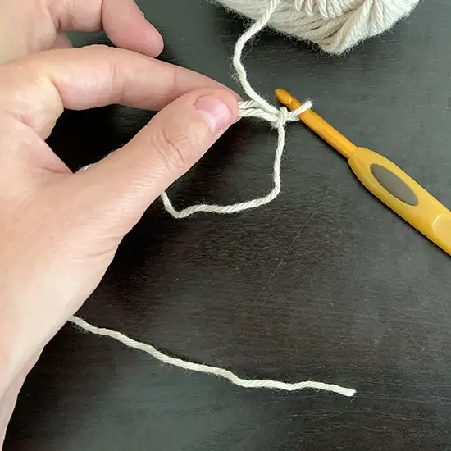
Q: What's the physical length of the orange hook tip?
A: about 1.6 in
